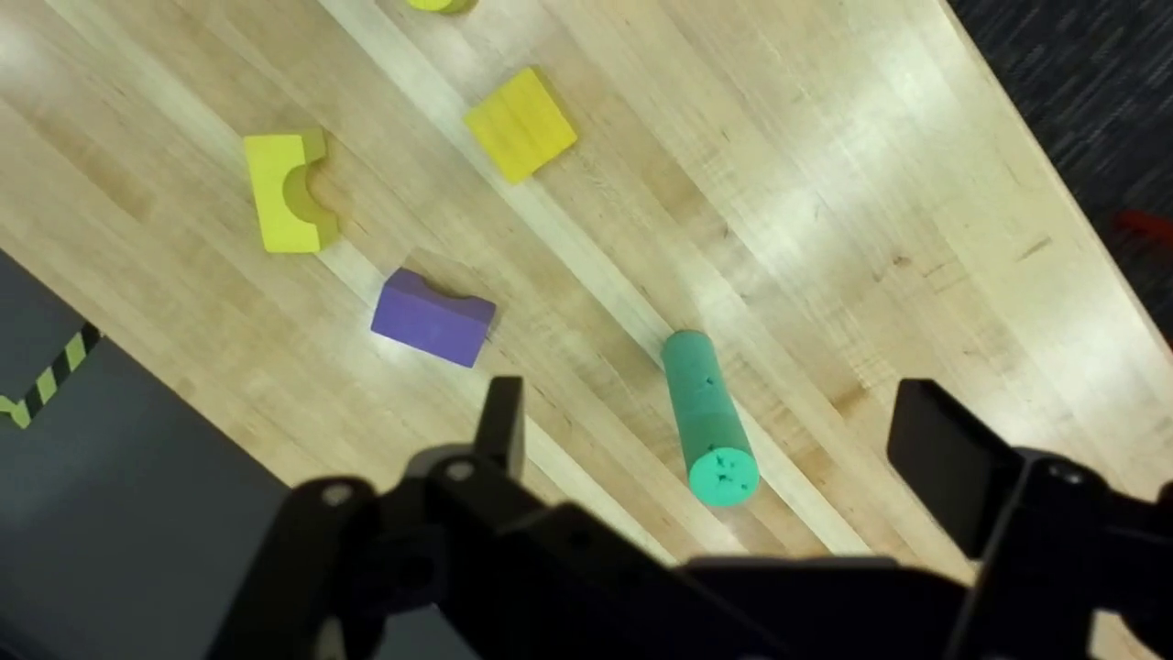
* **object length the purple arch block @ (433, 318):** 7.7 cm
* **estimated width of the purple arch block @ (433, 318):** 4.5 cm
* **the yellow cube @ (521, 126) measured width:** 5.1 cm
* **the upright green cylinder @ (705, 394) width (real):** 3.7 cm
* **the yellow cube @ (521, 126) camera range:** 39.7 cm
